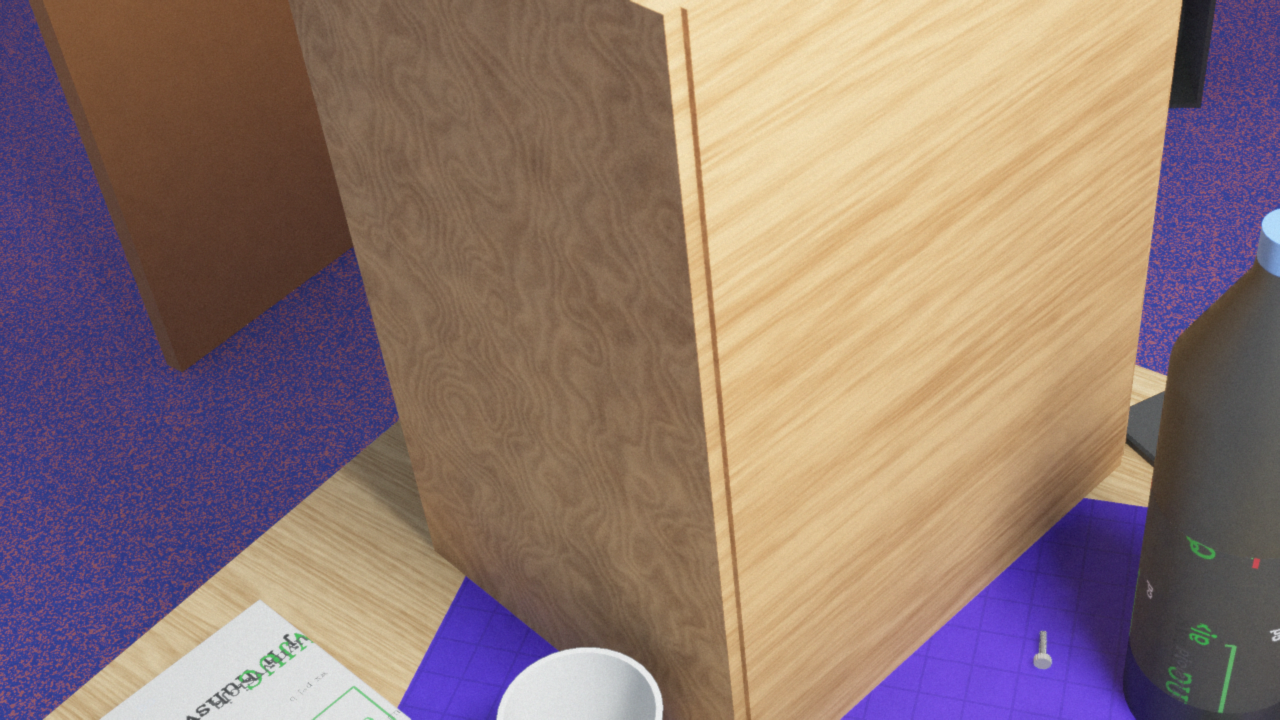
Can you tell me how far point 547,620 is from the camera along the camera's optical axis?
3.069 feet

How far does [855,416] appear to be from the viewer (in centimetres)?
76.1

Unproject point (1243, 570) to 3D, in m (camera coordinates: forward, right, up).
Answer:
(0.754, 0.281, -0.098)

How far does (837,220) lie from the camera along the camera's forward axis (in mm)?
681

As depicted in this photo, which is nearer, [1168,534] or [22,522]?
[1168,534]

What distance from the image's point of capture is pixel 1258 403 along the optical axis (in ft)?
2.29

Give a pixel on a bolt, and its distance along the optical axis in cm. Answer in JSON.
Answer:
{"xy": [1042, 656], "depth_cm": 89.8}

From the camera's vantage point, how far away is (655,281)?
65.4 cm

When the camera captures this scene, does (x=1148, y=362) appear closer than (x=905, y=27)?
No

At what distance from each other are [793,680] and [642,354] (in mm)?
231

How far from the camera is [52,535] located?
2.07 m

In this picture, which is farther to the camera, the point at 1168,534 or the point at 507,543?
the point at 507,543

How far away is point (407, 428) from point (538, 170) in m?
0.31

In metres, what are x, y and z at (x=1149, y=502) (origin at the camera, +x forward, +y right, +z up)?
(0.796, 0.250, -0.070)

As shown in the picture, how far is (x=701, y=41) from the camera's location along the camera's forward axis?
57.3cm

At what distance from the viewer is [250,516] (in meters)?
2.06

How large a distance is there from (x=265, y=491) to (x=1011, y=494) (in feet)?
4.48

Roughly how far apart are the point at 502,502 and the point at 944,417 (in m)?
0.25
